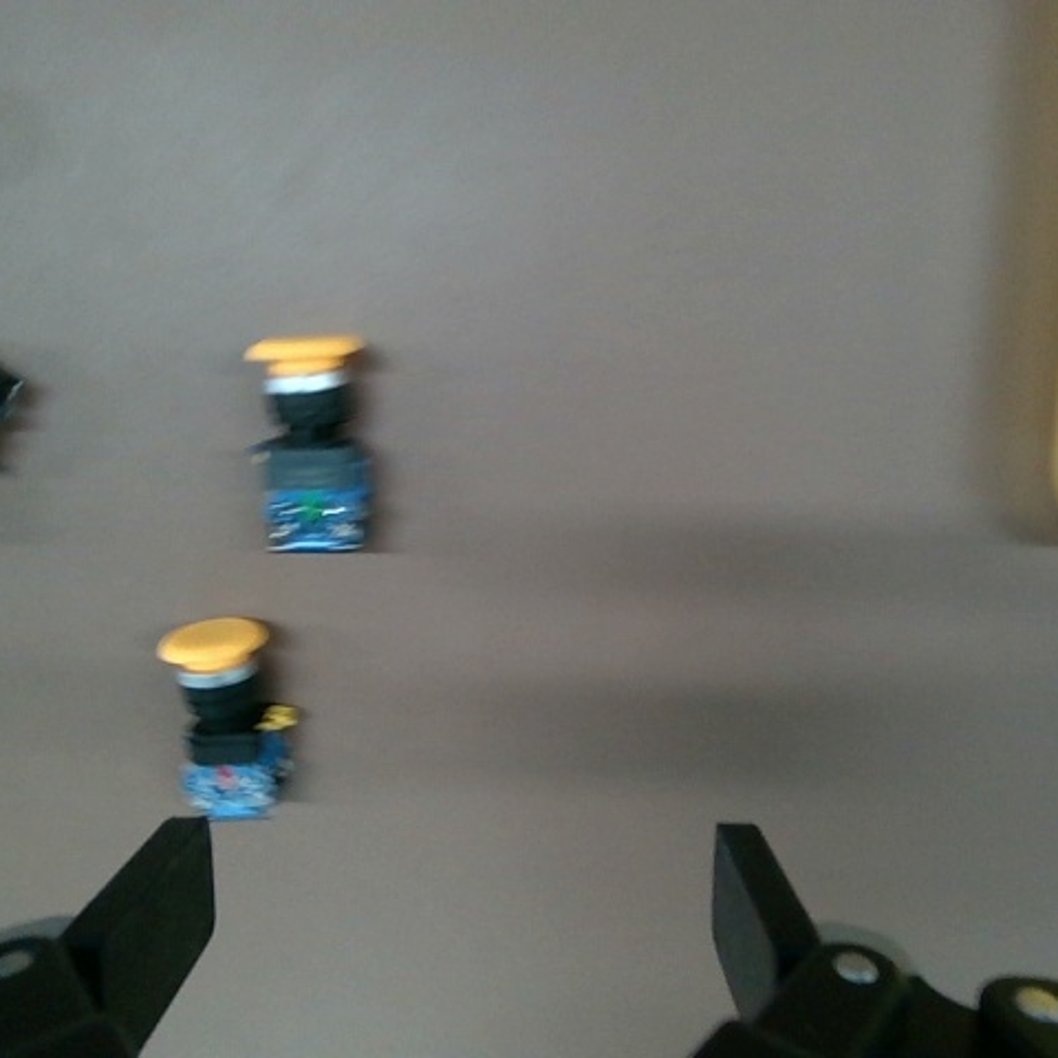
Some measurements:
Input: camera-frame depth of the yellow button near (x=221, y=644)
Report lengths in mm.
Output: The camera is 338 mm from the yellow button near (x=221, y=644).
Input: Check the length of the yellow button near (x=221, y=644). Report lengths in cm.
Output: It comes to about 4.2 cm.
